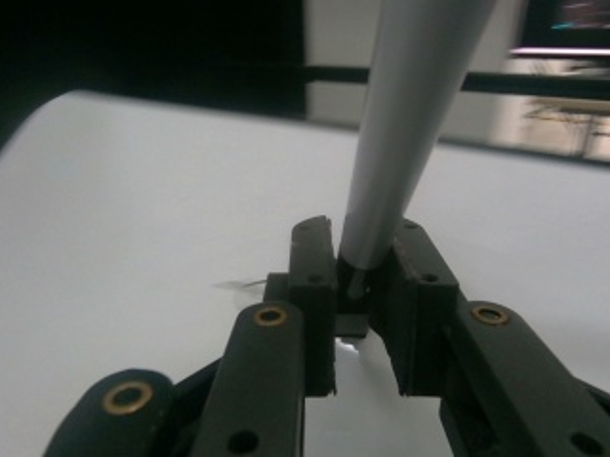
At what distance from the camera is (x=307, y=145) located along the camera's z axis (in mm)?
167

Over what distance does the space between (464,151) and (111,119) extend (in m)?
0.192

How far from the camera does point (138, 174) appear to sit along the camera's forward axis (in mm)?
203

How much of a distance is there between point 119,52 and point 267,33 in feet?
1.553

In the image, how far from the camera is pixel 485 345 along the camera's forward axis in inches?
2.44

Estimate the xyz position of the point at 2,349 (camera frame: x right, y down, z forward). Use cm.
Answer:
(-13.2, 5.3, 18.4)

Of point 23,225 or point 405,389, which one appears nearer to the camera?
point 405,389

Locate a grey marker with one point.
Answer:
[410, 115]

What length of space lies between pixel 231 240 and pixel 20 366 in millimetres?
105

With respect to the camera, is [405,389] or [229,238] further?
[229,238]

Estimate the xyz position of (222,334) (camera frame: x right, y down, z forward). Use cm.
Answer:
(-2.8, 3.6, 14.0)

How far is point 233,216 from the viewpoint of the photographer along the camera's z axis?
165 mm

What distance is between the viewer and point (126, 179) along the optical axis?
8.04 inches

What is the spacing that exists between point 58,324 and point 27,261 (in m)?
0.051

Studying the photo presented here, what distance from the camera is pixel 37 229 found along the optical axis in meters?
0.216

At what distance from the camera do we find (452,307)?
74 mm

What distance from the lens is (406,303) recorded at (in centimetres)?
7.6

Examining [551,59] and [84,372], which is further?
[551,59]
